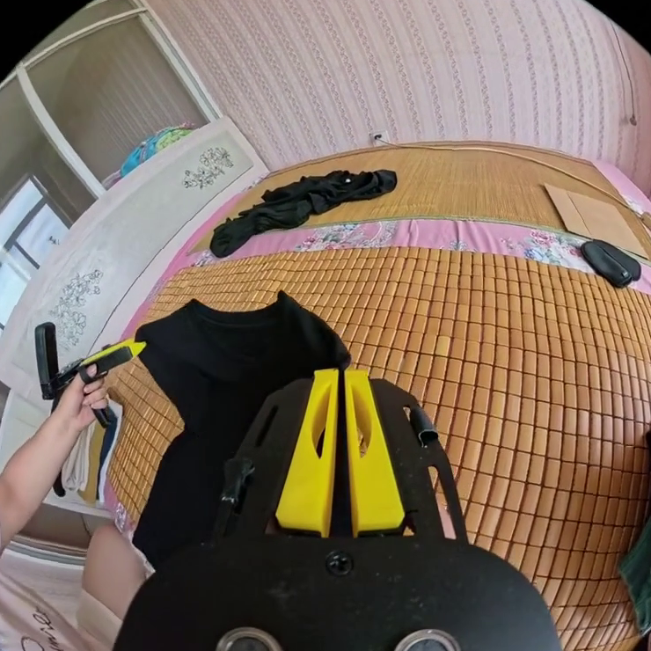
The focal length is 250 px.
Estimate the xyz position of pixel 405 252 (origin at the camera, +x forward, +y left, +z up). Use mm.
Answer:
(603, -201, 190)

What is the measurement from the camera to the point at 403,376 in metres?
0.407

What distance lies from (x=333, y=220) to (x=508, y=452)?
2.760ft

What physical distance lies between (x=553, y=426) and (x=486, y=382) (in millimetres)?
137

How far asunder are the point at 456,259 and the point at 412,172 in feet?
2.087

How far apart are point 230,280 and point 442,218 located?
0.721 m

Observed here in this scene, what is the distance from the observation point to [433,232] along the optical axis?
0.624m

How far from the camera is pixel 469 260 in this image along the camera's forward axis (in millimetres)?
515

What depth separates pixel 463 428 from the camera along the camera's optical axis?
313 millimetres

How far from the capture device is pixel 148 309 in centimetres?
108.4

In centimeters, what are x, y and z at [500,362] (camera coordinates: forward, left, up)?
(35.1, -29.6, -5.3)

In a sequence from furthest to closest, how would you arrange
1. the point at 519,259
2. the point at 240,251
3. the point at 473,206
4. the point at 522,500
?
the point at 240,251
the point at 473,206
the point at 519,259
the point at 522,500

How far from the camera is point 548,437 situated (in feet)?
0.818

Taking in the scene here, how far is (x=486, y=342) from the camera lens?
0.382 metres

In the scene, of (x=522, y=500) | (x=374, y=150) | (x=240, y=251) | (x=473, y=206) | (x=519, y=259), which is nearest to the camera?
(x=522, y=500)

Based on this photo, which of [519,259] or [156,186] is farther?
[156,186]

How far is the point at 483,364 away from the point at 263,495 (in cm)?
41.8

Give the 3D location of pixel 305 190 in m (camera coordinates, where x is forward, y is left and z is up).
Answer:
(0.960, 0.086, 0.561)

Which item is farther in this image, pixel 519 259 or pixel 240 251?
pixel 240 251

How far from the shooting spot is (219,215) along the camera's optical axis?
1430mm

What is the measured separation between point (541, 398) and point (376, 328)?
329 millimetres

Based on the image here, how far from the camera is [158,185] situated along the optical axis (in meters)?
1.159

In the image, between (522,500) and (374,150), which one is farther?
(374,150)
